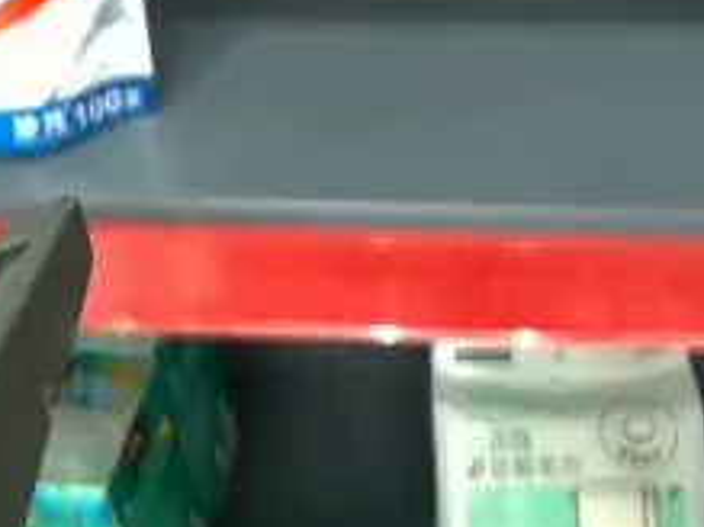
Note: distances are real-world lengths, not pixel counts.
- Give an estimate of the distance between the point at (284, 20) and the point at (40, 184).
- 14.1 centimetres
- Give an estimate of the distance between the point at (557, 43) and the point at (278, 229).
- 15.9 centimetres
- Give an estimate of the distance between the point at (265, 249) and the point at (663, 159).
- 15.0 centimetres
